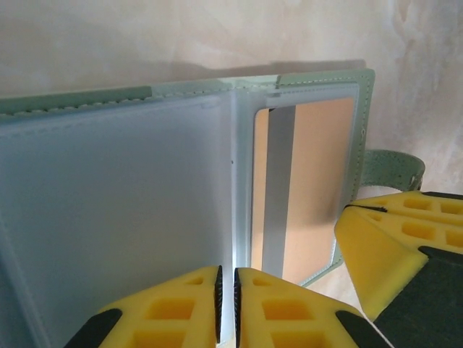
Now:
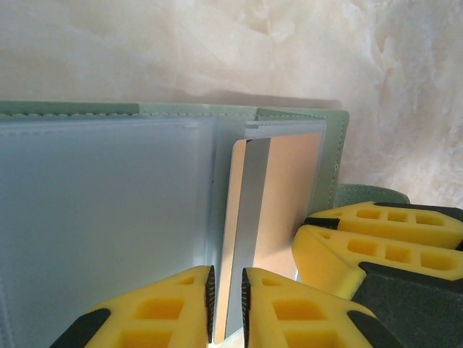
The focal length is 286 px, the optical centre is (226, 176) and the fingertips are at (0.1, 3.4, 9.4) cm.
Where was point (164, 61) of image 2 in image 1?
[160, 34]
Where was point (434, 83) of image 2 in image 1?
[457, 57]
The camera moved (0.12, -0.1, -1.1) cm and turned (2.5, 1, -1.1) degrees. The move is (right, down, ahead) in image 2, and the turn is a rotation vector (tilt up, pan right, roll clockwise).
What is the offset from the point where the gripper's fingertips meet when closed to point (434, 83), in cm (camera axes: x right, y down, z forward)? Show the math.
Match in image 1: (457, 57)
Lens distortion: small
With the camera's turn undone = (457, 57) rotated by (-2.5, -1, 1.1) degrees = (447, 77)
Shift in x = 447 - 434 = 13 px
Pixels from centre = 447 - 226 = 221 px
Depth = (focal length * move right - pixels from centre * move ahead) / shift = (286 * 0.12 - 221 * (-1.1)) / 13 = (34.32 - (-243.1)) / 13 = 277.42 / 13 = 21.3 cm
Right of the camera ~ 15.7 cm
Down from the camera ~ -7.0 cm
From the fingertips = (right, down, depth) - fingertips = (15.7, -7.0, 21.3) - (0.1, 3.4, 9.4) = (15.6, -10.4, 11.9) cm
Would the fingertips close on that exact spot? no
